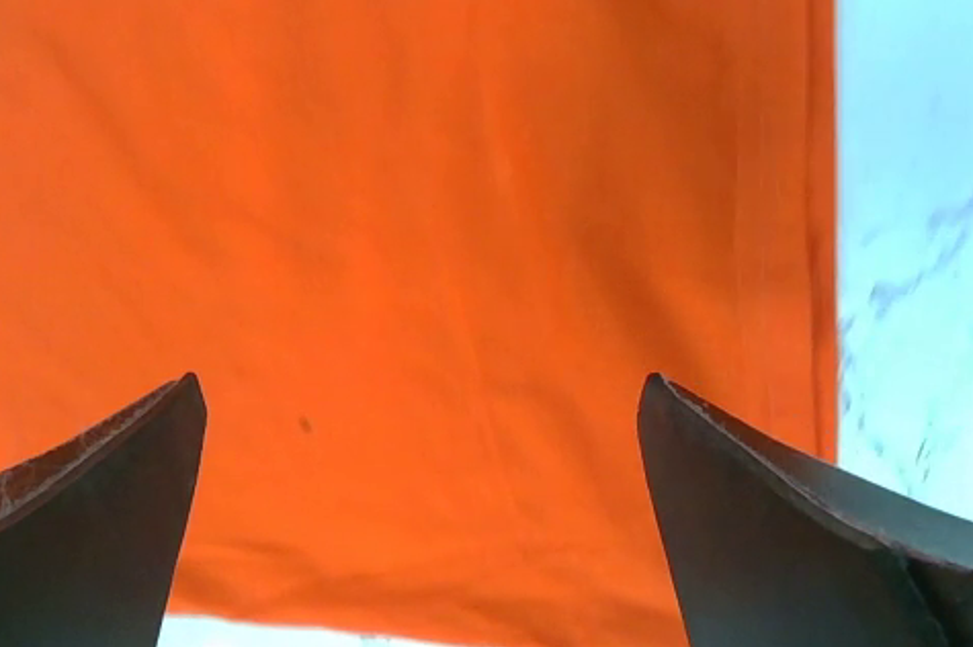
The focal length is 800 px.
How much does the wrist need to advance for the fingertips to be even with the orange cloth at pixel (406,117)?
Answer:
11.8cm
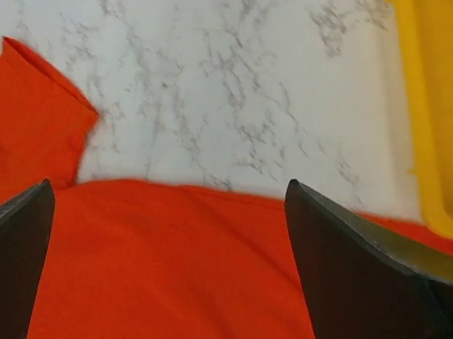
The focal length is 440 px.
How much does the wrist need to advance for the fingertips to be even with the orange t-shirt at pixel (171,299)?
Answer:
4.7cm
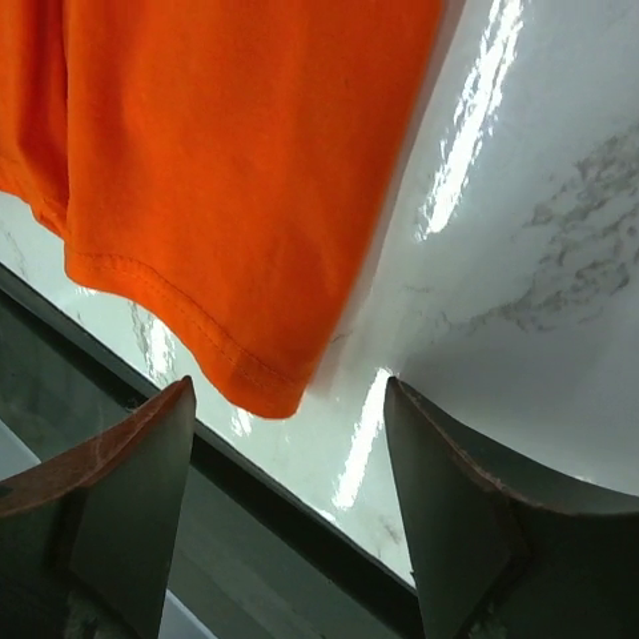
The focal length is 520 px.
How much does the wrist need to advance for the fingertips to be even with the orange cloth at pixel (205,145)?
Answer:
5.7cm
